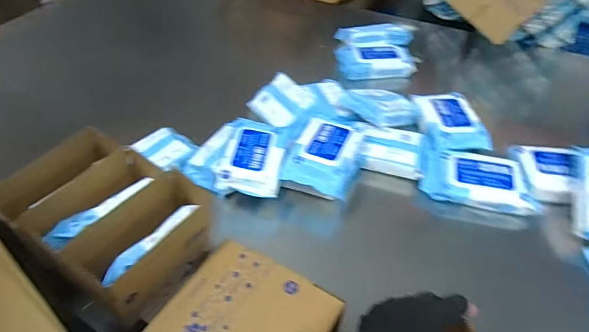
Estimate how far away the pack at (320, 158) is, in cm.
73.0
